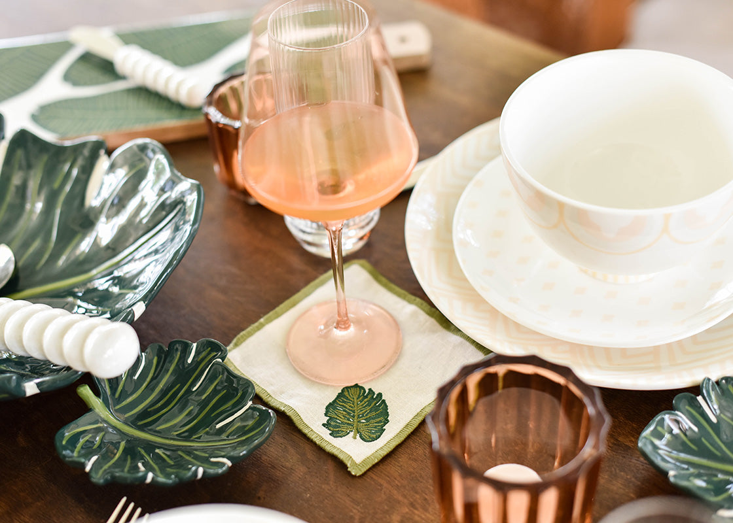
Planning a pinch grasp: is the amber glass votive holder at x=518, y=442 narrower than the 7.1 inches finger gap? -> Yes
